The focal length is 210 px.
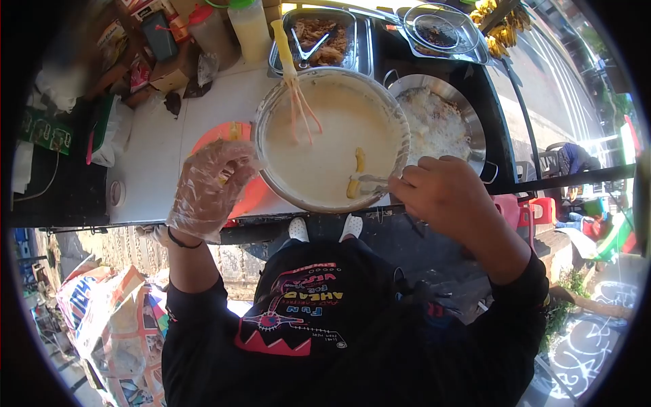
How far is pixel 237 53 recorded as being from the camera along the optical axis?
1.448 feet

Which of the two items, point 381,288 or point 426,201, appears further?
point 381,288

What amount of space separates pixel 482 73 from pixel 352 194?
812 mm

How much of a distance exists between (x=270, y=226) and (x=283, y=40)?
93.9 cm

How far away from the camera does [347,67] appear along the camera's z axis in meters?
0.478

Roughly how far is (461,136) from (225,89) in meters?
0.799

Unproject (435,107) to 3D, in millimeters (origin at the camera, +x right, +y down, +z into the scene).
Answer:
(374, -352, 637)

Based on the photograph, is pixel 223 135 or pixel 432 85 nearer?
pixel 223 135

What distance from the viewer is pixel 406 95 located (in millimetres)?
629

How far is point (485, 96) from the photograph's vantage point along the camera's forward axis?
607mm

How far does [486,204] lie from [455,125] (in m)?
0.602

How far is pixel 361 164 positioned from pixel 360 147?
0.118 feet

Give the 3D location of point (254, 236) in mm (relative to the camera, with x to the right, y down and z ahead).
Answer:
(-404, 166, 1009)

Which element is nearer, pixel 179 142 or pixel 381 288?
pixel 381 288

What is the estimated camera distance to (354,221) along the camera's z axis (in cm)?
141.1

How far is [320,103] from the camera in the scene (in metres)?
0.404

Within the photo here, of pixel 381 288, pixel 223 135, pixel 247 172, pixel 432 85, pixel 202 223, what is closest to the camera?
pixel 202 223

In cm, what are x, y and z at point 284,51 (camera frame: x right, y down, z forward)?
(-9.0, -28.1, 30.0)

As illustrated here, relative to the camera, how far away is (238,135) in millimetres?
426

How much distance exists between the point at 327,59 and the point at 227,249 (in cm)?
139.9

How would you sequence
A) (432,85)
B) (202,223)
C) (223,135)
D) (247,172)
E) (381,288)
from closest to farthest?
(202,223) < (247,172) < (381,288) < (223,135) < (432,85)

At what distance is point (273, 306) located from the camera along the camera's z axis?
23.5cm

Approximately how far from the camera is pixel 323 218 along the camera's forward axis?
4.700 ft
